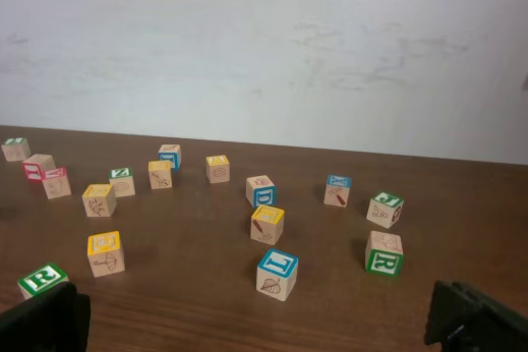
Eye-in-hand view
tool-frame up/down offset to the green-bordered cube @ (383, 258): Down 13.9 cm.
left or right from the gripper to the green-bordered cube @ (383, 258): Right.
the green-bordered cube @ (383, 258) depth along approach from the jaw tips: 20.1 cm.
